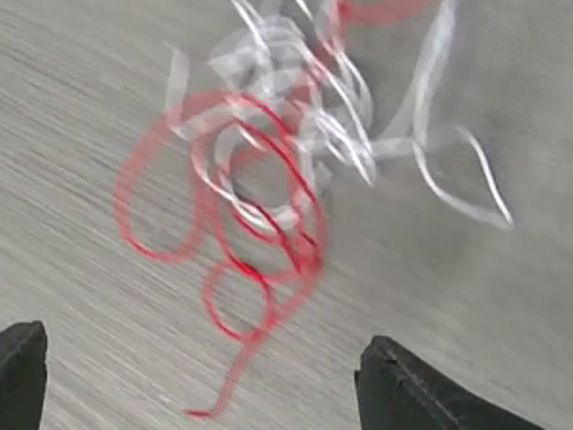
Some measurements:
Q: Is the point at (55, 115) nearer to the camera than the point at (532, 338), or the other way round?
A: The point at (532, 338).
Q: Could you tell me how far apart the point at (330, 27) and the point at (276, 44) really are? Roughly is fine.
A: About 0.02 metres.
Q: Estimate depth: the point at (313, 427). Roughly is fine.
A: About 0.30 metres.
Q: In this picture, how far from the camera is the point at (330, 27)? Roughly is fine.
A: About 0.29 metres.
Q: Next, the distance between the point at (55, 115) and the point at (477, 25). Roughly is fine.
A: About 0.19 metres.
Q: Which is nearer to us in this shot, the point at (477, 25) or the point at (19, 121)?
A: The point at (477, 25).
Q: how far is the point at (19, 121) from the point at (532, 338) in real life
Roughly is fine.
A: About 0.25 metres.
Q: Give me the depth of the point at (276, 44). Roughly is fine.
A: About 0.30 metres.
